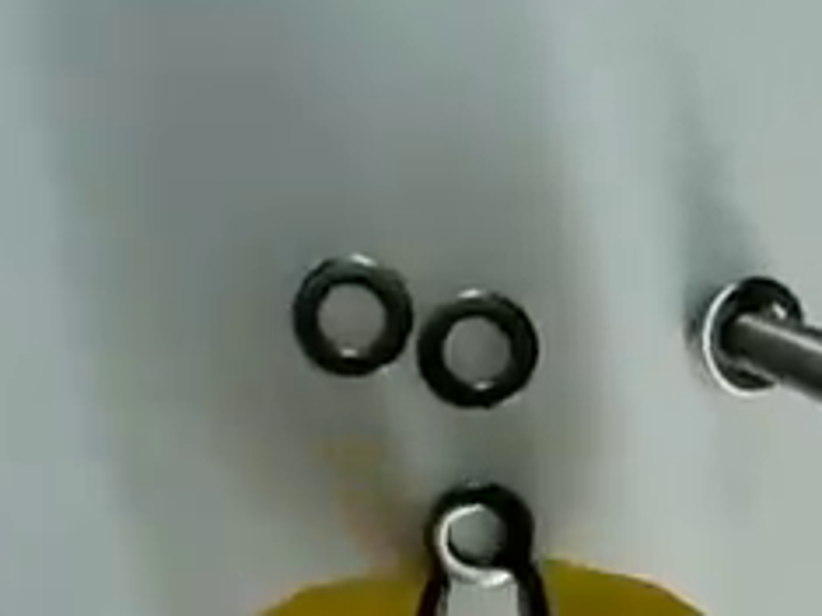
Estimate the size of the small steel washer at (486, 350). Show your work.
True size ~ 1.9 cm
Endpoints: (417, 350), (536, 350)
Size in pixels = 536 - 417 = 119 px
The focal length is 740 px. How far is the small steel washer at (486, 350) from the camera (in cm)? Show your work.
Depth = focal length * true size / size in pixels = 740 * 1.9 / 119 = 11.8 cm
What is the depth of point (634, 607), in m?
0.09
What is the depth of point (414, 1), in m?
0.12
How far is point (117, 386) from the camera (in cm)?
11.6
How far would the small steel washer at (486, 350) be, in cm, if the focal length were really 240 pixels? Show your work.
Depth = focal length * true size / size in pixels = 240 * 1.9 / 119 = 3.8 cm
